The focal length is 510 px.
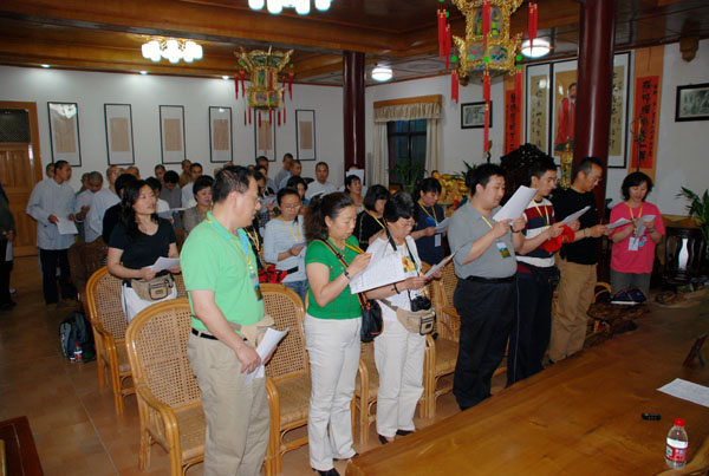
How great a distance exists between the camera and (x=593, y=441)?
1.60 metres

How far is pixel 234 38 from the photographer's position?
6328 mm

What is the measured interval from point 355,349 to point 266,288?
65cm

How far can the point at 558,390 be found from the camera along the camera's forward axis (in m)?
1.93

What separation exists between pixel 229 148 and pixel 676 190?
8291 millimetres

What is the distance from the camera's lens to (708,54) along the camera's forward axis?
6.88 m

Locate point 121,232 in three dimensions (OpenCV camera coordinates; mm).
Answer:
(-1339, -34, 2916)

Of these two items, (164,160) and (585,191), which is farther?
(164,160)

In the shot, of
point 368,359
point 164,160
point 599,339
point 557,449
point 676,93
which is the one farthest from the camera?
point 164,160

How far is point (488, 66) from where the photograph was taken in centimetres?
430

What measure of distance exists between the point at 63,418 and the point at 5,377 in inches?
40.1

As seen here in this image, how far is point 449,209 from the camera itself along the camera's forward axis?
7.13m

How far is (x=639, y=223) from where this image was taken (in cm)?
381

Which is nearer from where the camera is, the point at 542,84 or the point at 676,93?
the point at 676,93

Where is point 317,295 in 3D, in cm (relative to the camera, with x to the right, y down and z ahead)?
(-16, 26, 224)

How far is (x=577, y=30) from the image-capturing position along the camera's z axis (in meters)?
6.44

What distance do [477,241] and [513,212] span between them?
0.25 m

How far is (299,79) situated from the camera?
11.2 meters

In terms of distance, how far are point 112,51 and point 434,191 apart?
23.8 ft

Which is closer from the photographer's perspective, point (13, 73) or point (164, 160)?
point (13, 73)

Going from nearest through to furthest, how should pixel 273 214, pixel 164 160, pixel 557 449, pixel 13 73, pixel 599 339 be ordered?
pixel 557 449
pixel 599 339
pixel 273 214
pixel 13 73
pixel 164 160

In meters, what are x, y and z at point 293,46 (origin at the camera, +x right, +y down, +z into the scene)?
(-0.83, -2.61, 6.93)

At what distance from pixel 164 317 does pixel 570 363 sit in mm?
1893
